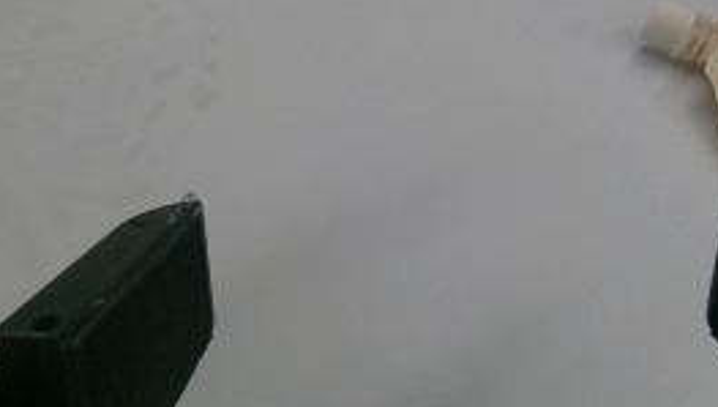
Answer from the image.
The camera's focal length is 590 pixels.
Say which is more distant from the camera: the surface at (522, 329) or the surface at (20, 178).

surface at (20, 178)

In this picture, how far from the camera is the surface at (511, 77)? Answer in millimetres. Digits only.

240

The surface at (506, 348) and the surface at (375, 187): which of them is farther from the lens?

surface at (375, 187)

